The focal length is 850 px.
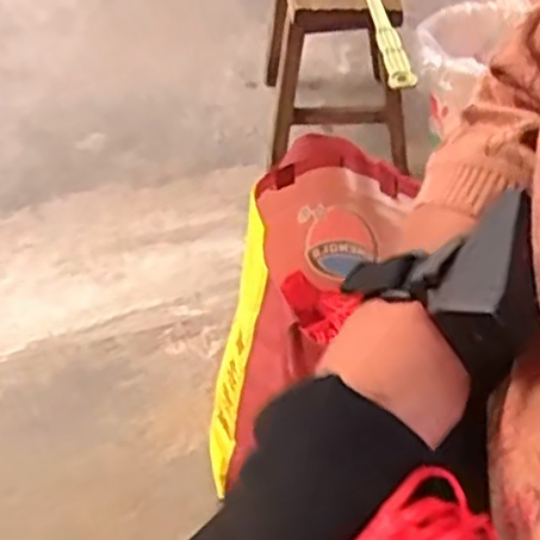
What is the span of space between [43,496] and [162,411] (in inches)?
6.35

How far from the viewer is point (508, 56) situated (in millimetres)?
385

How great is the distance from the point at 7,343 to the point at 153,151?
0.433 meters

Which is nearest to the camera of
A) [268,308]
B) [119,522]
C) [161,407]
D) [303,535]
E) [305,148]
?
[303,535]

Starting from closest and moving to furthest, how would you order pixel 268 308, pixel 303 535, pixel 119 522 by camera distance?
pixel 303 535 < pixel 268 308 < pixel 119 522

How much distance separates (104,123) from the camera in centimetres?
145.9

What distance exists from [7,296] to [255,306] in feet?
1.772

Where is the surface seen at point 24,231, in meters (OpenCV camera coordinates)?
(-0.344, -0.051, 1.257)

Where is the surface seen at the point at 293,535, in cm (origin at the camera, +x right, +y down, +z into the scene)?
(0.8, 9.2, 28.8)

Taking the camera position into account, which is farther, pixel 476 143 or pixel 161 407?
pixel 161 407

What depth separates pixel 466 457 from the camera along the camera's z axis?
387 millimetres

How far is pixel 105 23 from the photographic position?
1623mm

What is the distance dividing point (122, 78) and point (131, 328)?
617 millimetres

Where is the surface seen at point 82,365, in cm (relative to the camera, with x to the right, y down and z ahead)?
(-22.7, 11.8, 106.1)

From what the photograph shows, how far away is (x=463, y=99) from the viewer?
1.106 m

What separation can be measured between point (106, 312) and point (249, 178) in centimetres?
33.1

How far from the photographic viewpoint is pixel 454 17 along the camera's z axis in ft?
3.886

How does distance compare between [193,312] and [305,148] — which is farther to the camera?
[193,312]

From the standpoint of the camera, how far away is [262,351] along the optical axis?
2.442ft

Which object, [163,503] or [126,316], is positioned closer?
[163,503]

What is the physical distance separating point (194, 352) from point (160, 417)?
0.105 metres

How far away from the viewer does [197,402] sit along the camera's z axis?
101.1 cm

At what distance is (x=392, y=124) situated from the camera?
4.068ft
